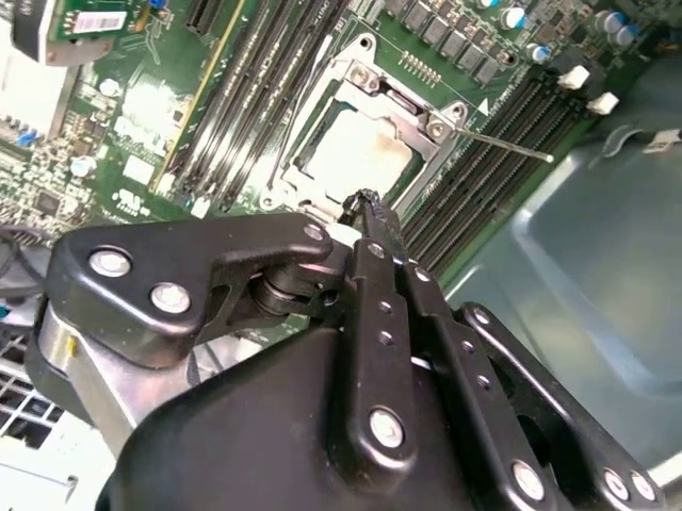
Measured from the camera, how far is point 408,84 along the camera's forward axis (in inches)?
8.05

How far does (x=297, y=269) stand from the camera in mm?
110

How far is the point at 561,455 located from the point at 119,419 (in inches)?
3.52

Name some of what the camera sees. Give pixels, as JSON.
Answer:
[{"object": "thin lever wire", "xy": [501, 144]}]

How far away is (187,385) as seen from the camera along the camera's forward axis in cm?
7.4

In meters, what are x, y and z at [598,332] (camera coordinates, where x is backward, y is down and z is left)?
(-0.161, 0.031, -0.099)

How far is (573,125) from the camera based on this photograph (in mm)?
212

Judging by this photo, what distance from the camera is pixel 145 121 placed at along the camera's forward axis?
212 millimetres

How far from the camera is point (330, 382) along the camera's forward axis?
0.079 m

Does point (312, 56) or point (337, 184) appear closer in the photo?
point (312, 56)

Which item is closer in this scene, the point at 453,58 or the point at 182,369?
the point at 182,369

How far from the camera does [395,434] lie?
0.065 metres

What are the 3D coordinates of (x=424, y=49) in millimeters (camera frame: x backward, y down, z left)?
(-197, -95, -40)

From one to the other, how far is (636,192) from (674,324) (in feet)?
0.215

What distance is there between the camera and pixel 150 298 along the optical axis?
0.232 feet

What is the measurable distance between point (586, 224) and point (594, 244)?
0.53 inches

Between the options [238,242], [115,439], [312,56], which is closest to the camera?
[115,439]

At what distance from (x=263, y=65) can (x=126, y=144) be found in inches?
3.32
